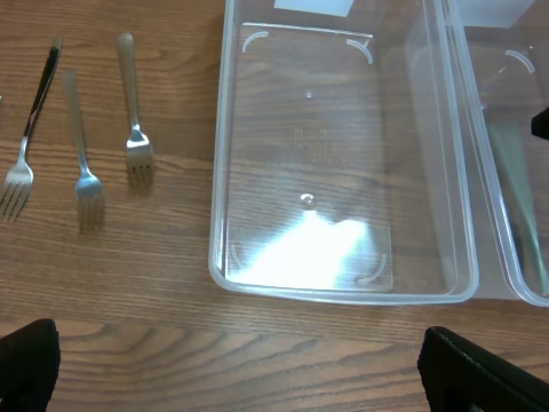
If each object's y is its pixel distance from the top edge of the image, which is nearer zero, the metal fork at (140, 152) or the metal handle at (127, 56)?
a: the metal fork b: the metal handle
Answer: b
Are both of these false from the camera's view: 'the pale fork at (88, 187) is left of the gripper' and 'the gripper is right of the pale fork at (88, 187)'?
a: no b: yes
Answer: a
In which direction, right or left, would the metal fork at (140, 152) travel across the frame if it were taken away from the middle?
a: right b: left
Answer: b
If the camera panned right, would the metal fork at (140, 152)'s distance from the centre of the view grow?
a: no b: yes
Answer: b
